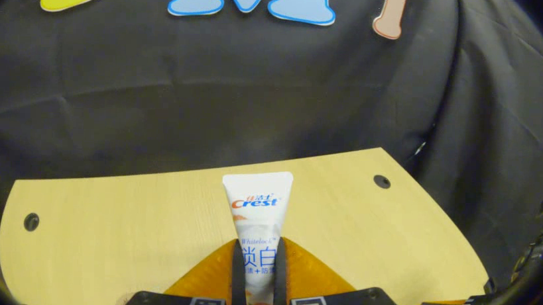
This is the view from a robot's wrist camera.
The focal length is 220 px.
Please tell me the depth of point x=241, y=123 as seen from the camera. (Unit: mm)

487 mm.

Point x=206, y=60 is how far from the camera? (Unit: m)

0.363 m.

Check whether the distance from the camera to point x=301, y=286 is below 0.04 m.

No.

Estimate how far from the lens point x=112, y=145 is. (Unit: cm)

39.1 cm.

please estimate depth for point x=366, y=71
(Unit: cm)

50.0 cm.

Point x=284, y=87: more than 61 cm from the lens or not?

No.

